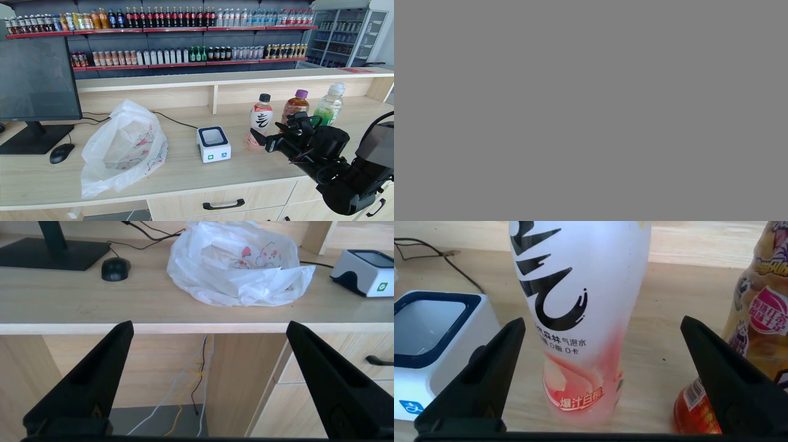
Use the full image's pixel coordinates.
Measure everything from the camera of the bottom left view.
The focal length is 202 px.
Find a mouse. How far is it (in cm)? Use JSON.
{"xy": [115, 268], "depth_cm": 39.8}
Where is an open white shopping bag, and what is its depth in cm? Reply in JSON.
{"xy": [237, 261], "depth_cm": 51.6}
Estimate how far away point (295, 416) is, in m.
0.49
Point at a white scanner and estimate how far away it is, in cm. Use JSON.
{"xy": [369, 273], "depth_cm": 39.1}
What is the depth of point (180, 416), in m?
1.14
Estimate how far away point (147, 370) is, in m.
1.01
